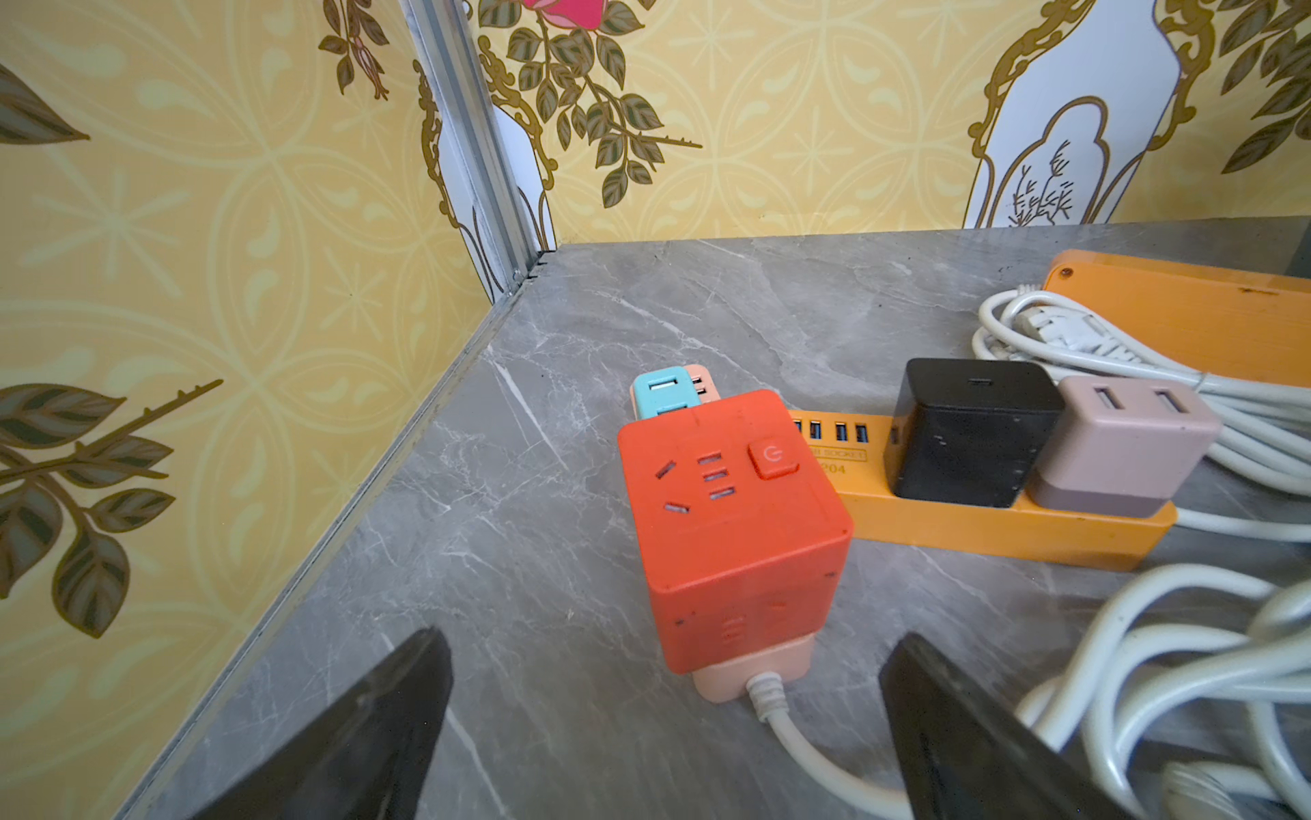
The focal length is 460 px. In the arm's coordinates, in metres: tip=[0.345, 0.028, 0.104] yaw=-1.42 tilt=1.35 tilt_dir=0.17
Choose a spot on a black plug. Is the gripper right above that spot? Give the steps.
Black plug: at (971, 432)
Where the gripper would land: (694, 790)
Gap right in the image ≈ 0.112 m
Gap up in the image ≈ 0.080 m
Image right, in the arm's axes = (cos(yaw), sin(yaw)) = (cos(-1.42), sin(-1.42)) = (0.150, -0.989)
Image up, in the arm's axes = (-sin(yaw), cos(yaw)) = (0.989, 0.150)
Move = gap right × image right + gap up × image up = 0.112 × (0.150, -0.989) + 0.080 × (0.989, 0.150) = (0.096, -0.099) m
Target = tip + move = (0.345, 0.028) + (0.096, -0.099) = (0.441, -0.071) m
Length of the move = √(0.096² + (-0.099)²) = 0.138 m
Lined up (within 0.02 m)? 0.138 ≥ 0.02, so no
